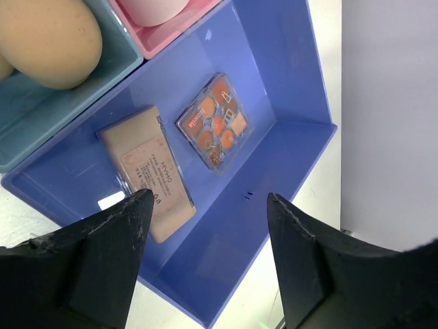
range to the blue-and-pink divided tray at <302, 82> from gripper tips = 17.2 cm
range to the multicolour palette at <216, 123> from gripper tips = 11.3 cm
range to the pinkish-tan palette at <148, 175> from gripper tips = 7.0 cm
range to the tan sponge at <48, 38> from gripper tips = 10.0 cm
